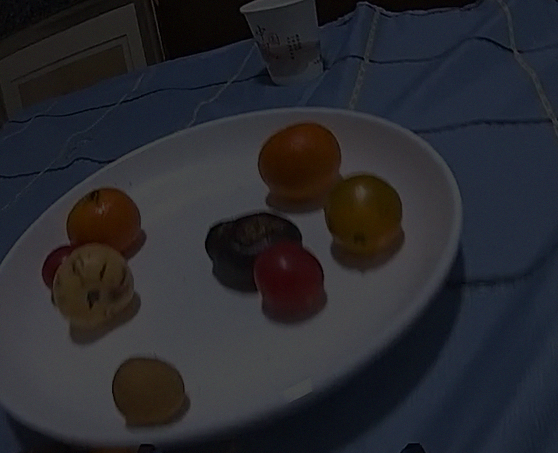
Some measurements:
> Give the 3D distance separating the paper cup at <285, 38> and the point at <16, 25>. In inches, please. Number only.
58
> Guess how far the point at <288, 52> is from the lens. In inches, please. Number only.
19
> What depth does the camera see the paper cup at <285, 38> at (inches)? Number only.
19
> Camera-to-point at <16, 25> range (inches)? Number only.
61
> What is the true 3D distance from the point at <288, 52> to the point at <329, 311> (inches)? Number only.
13
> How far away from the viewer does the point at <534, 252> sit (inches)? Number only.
9
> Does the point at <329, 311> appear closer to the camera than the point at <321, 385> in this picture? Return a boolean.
false
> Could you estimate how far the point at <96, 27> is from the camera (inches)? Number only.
54
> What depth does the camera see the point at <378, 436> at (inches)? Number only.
7
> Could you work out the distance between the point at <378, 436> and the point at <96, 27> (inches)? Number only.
57
